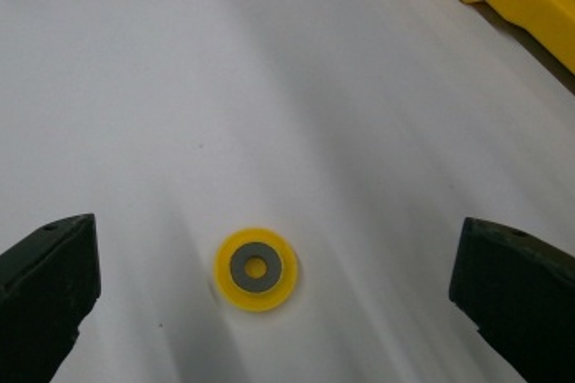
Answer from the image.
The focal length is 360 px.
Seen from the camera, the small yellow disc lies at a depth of 123mm.
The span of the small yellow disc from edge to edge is 29mm.
